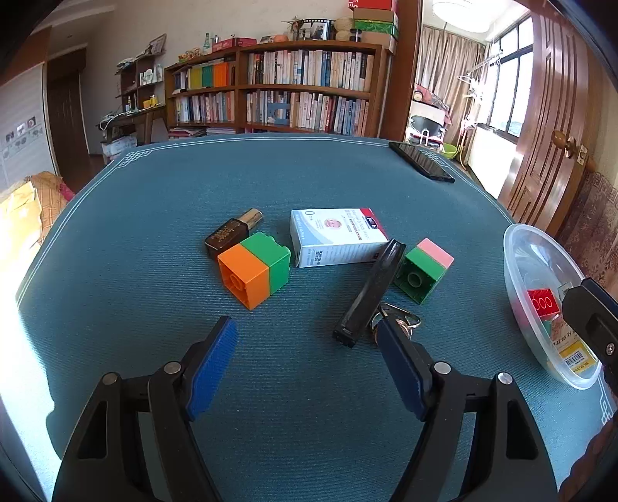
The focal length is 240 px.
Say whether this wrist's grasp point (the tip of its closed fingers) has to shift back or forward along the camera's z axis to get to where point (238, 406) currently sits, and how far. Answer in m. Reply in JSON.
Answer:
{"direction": "back", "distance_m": 0.021}

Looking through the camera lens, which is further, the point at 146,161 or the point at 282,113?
the point at 282,113

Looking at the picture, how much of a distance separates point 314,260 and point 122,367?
6.41 inches

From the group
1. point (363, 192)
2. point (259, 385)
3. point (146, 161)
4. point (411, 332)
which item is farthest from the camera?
point (146, 161)

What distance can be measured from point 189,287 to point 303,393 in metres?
0.111

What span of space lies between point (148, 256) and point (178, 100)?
1897 millimetres

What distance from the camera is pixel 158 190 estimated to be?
10.42 inches

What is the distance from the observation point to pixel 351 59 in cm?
82.7

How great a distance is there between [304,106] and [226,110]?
0.559m

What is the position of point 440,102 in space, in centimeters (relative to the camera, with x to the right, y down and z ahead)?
(257.5, -297.4, 325.5)

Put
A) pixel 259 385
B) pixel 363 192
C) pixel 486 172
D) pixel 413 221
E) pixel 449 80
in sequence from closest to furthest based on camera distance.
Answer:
pixel 259 385 < pixel 413 221 < pixel 363 192 < pixel 486 172 < pixel 449 80

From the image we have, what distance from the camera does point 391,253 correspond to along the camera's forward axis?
170mm

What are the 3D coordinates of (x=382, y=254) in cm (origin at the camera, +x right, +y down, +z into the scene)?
(5.7, -0.2, 16.9)

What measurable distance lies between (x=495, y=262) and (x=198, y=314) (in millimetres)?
303

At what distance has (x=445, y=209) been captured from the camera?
0.282m

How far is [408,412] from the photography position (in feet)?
0.362

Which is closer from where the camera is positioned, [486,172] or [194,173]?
[194,173]

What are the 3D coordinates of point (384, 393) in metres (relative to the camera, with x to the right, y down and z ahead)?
(0.048, 0.081, 0.120)

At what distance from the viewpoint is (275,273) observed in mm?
155

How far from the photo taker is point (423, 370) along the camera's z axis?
0.229ft

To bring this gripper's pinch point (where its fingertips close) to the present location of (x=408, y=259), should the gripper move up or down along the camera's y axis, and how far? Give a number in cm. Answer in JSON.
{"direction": "up", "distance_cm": 3.4}

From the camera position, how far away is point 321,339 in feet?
0.474

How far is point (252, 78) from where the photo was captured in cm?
108.8

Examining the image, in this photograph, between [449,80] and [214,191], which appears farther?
[449,80]

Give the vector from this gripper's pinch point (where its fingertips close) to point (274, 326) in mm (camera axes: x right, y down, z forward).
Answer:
(-19, 9, 19)

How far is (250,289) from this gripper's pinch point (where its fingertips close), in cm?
3.8

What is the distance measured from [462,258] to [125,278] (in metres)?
0.324
